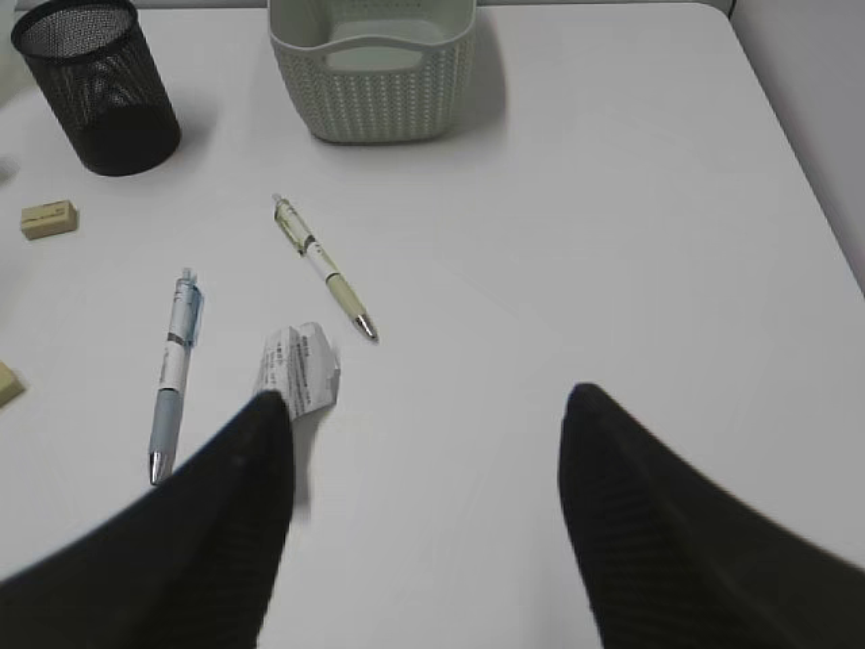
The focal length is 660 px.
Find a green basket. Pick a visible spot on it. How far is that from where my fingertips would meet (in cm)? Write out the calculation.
Where the fingertips would meet: at (428, 438), depth ≈ 12.1 cm
Green basket: at (372, 81), depth ≈ 45.4 cm
Forward = object depth − fingertip depth = 45.4 − 12.1 = 33.3 cm
Right of the fingertips ≈ -4.2 cm
Down from the fingertips ≈ -17.4 cm
Straight-line distance = √(forward² + right² + down²) = √(33.3² + (-4.2)² + (-17.4)²) = 37.8 cm
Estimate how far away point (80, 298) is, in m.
0.43
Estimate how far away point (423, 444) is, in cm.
36.2
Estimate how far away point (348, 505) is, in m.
0.34
